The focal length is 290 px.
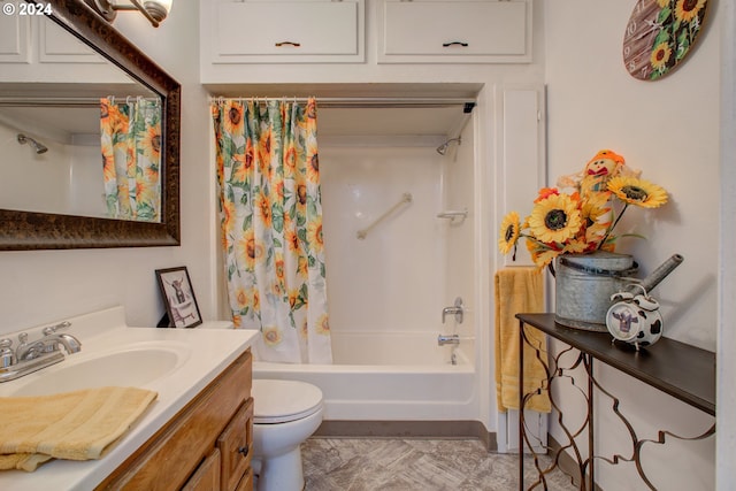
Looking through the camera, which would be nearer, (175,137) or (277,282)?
(175,137)

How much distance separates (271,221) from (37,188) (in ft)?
2.98

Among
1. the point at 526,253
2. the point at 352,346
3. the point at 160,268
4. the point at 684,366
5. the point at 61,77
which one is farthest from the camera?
the point at 352,346

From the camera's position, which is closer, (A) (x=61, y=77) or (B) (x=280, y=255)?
(A) (x=61, y=77)

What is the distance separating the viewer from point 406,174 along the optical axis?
2457mm

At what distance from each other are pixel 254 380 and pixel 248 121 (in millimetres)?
1368

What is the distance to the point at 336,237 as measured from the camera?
2.49m

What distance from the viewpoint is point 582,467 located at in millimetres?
996

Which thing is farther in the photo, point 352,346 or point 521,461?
point 352,346

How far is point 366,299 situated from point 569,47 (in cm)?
202

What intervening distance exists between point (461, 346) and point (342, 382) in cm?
77

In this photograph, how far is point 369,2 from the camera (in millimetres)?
1532

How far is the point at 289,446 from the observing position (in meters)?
1.15

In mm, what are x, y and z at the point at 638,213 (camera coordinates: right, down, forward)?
(931, -111, 1006)

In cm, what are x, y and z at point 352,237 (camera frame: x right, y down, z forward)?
(-13, -7, 249)

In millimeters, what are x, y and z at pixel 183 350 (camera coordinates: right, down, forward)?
(-547, 310, 867)

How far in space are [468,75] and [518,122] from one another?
0.36m

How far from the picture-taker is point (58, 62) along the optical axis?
2.83 ft

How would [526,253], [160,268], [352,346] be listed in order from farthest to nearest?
[352,346] > [526,253] > [160,268]

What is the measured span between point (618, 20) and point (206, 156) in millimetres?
1920

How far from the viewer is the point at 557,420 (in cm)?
146

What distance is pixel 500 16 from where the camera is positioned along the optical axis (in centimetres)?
151

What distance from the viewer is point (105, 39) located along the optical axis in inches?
38.0
